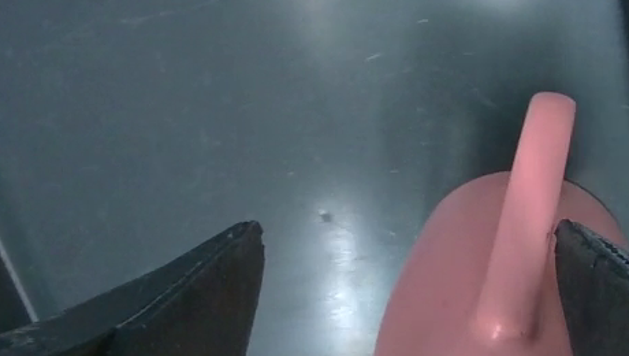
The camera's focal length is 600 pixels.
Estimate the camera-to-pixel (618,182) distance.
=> 19.7 cm
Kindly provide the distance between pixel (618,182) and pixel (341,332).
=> 13.6 cm
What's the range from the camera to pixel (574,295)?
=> 12.8 cm
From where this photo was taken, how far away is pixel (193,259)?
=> 11.7 cm
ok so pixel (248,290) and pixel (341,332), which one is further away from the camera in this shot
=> pixel (341,332)
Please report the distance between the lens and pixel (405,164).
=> 22.9 cm
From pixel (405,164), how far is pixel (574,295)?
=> 10.8 cm
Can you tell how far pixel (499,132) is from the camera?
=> 20.9 cm
